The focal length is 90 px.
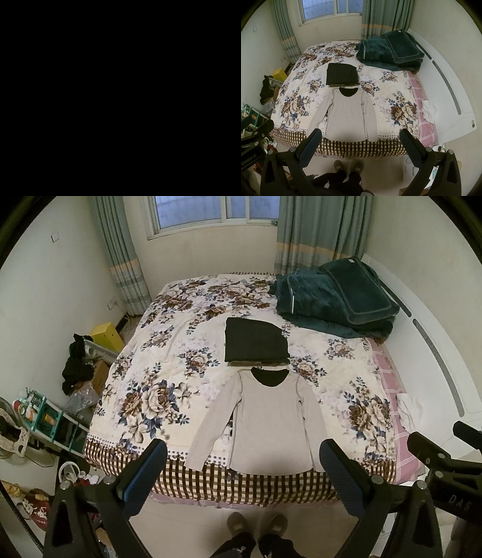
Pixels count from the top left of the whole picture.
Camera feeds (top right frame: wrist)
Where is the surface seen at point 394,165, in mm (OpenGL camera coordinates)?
(511, -935, -1092)

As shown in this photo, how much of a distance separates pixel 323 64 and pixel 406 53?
887 mm

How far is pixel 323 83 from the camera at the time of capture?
0.76 metres

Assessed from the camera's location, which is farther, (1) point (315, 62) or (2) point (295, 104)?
(1) point (315, 62)

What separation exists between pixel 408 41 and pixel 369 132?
1.03 m

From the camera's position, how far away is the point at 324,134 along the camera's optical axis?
1.854 ft

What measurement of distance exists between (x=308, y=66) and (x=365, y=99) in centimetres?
76.0

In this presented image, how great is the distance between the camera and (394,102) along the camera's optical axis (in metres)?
0.69

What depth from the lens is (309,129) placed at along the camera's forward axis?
577 millimetres

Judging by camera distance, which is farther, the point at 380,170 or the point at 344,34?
the point at 344,34

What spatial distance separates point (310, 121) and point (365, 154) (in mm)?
445

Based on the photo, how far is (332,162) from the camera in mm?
1101

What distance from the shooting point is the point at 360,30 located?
1.29m

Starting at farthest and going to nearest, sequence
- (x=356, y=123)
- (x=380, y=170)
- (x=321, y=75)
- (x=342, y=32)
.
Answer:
1. (x=342, y=32)
2. (x=380, y=170)
3. (x=321, y=75)
4. (x=356, y=123)

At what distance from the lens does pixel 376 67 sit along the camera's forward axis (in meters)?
0.86

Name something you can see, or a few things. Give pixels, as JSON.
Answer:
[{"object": "white headboard", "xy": [451, 90]}]

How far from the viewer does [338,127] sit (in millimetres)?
593

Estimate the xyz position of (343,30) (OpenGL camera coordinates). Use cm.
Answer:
(-31.0, 130.0, -127.8)
